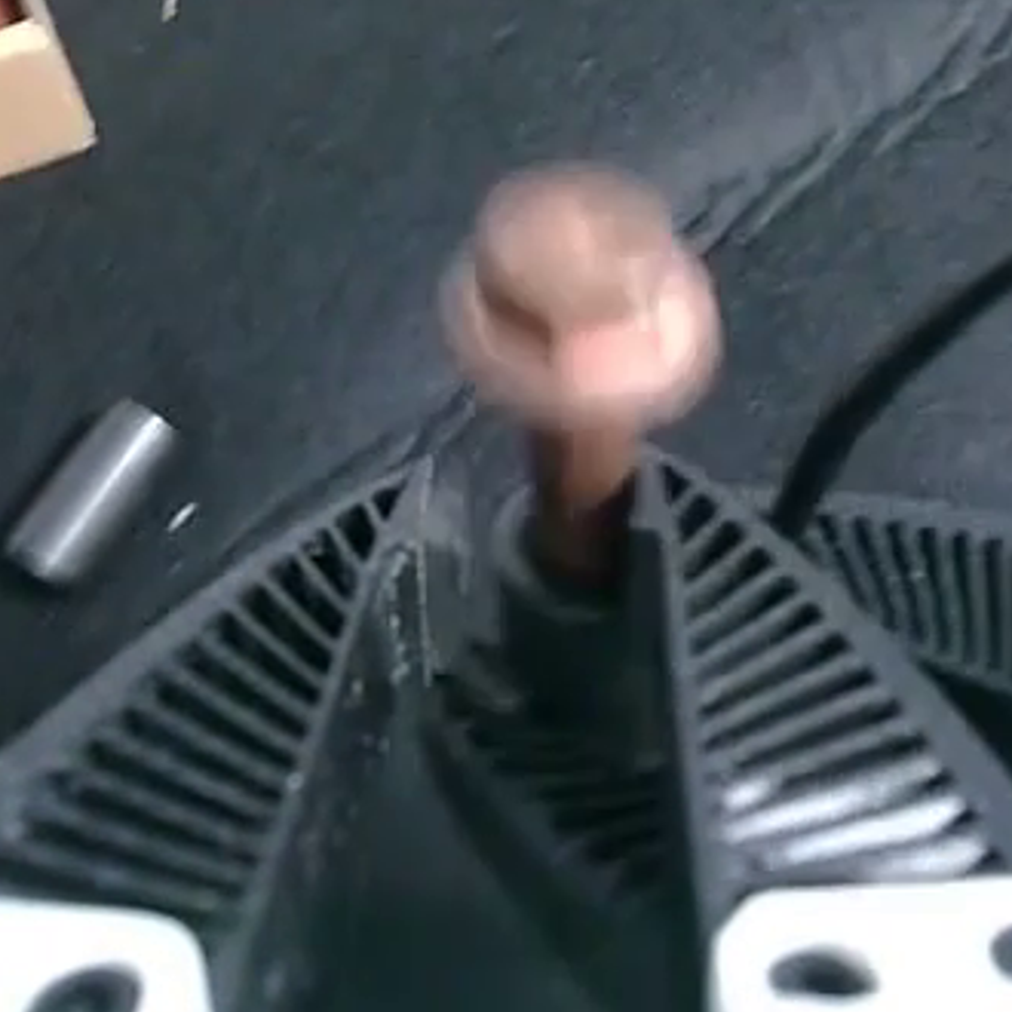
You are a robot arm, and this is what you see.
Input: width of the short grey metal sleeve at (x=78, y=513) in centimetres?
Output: 1.6 centimetres
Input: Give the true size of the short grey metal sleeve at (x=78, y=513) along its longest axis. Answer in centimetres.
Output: 3.4 centimetres
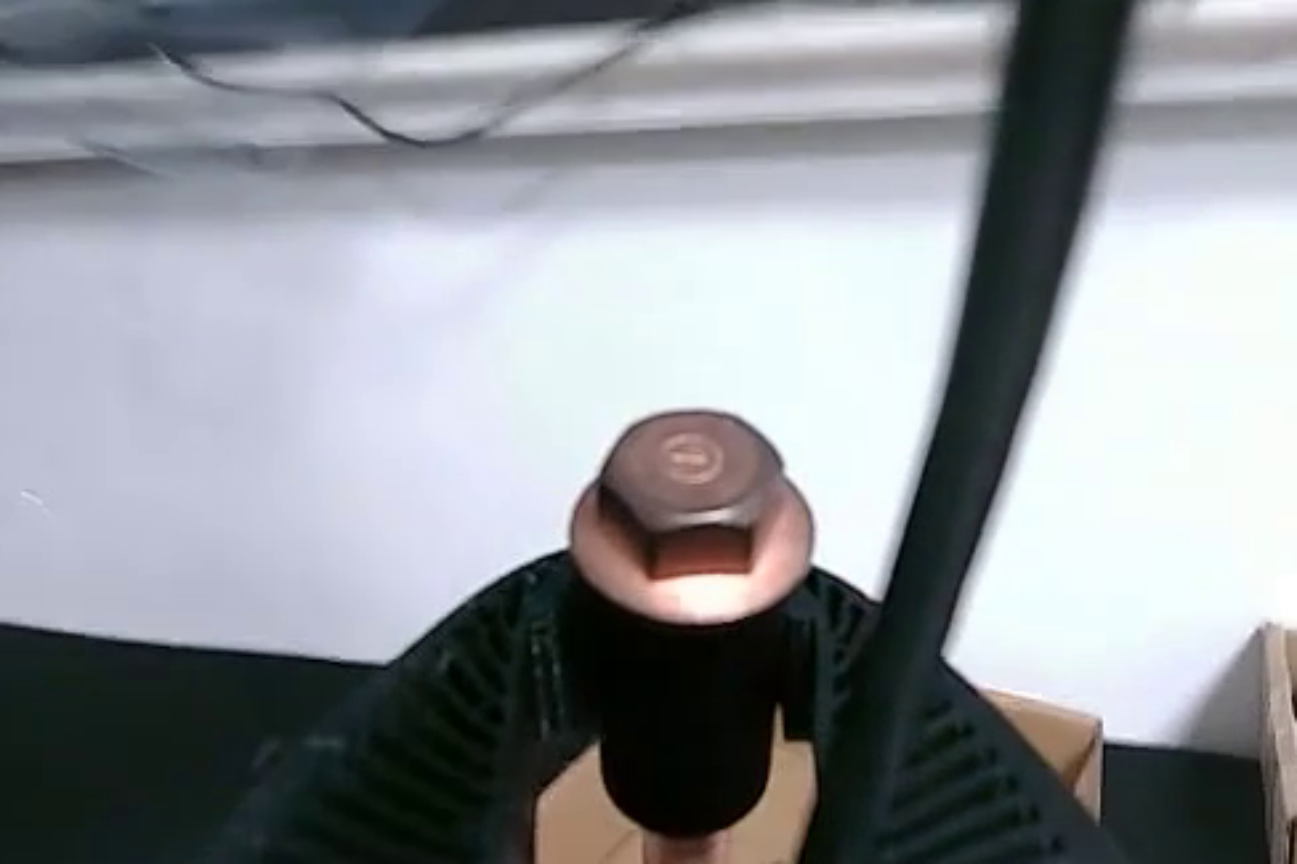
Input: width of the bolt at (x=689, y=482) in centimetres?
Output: 1.7 centimetres
